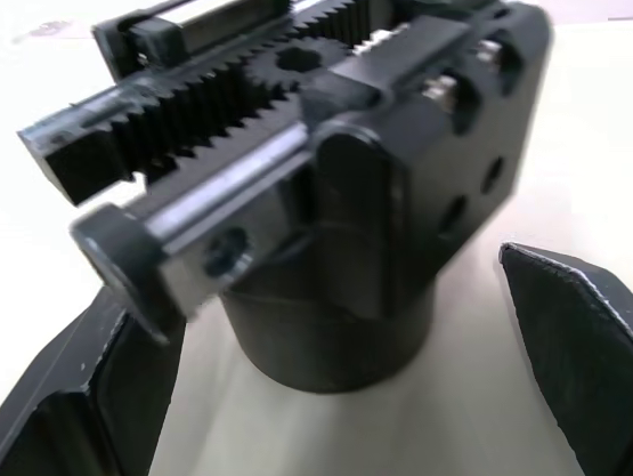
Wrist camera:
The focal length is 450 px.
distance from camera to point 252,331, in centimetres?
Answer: around 9.3 cm
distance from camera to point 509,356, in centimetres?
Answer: around 9.3 cm
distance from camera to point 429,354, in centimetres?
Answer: around 9.7 cm
